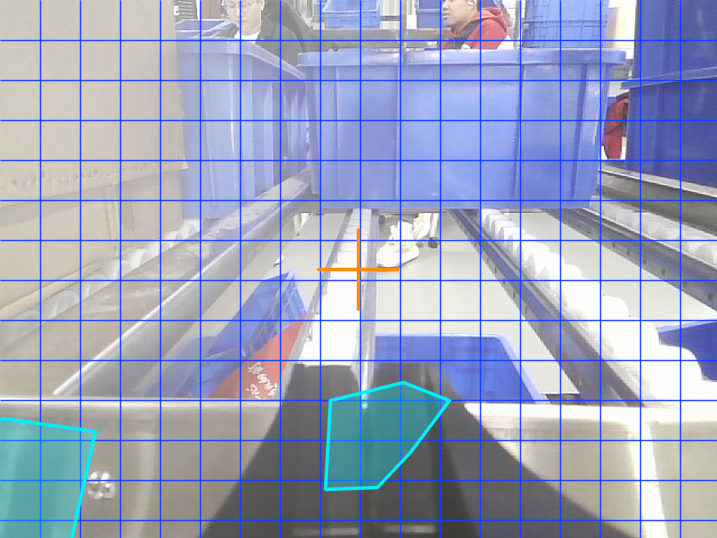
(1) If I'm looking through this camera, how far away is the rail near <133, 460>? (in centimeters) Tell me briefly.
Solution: Close to 16.1 cm.
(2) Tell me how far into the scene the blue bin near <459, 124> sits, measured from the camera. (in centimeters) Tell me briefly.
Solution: Roughly 62.3 cm from the viewpoint.
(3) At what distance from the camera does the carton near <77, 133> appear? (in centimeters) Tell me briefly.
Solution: 34.2 cm.
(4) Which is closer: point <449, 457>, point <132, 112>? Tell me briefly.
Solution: That would be point <449, 457>.
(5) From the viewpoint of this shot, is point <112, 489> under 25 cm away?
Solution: yes
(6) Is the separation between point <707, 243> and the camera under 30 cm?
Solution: no
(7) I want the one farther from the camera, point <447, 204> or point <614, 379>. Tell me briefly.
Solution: I'd go with point <447, 204>.
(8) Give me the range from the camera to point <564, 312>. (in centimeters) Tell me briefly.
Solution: It's roughly 33.6 cm from the lens.
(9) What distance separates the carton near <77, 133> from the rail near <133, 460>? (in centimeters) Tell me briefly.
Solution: My estimate is 24.8 cm.
